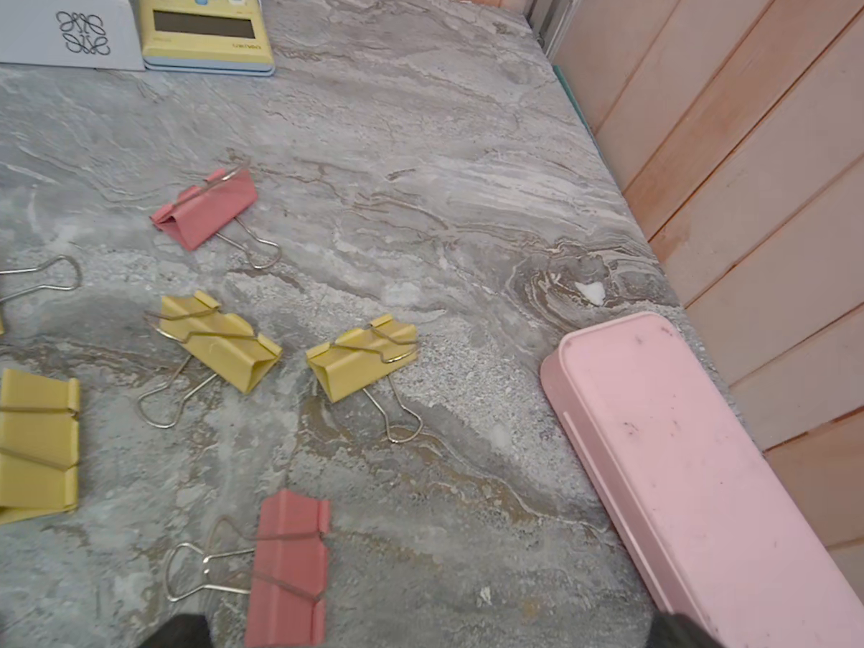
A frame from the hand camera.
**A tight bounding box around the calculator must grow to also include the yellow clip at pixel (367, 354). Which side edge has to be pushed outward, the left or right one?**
right

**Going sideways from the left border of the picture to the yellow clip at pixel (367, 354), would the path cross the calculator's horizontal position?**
yes

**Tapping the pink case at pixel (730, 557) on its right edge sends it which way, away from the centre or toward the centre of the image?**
toward the centre

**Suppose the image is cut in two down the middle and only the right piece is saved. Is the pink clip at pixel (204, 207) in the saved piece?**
no

